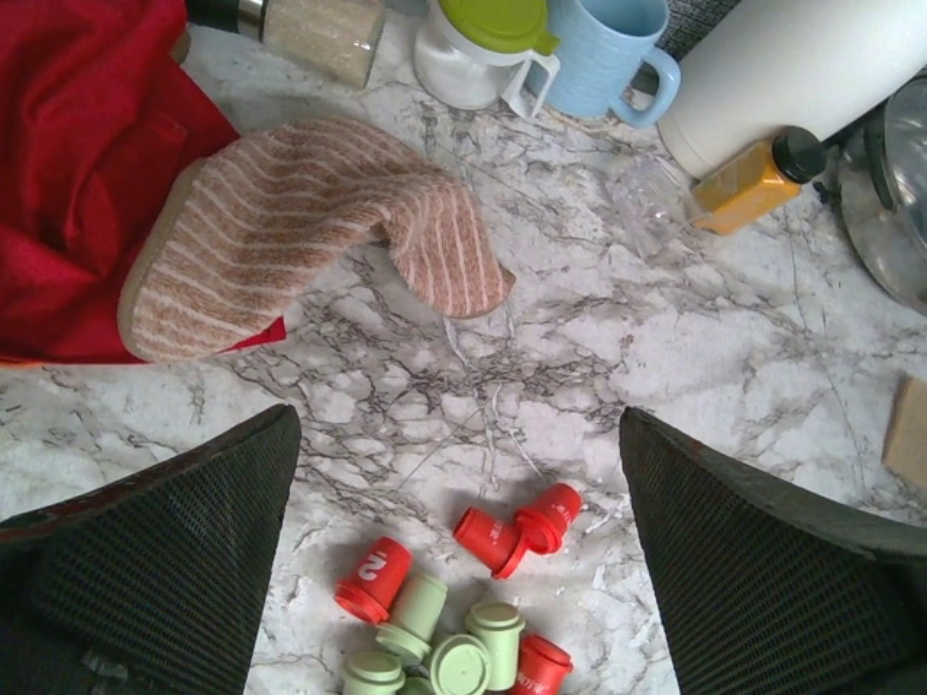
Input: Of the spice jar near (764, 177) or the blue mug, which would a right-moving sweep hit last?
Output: the spice jar
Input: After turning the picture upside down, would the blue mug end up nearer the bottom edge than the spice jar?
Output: yes
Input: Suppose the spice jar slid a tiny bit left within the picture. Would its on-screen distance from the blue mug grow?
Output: no
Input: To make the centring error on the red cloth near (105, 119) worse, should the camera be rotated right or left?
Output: right
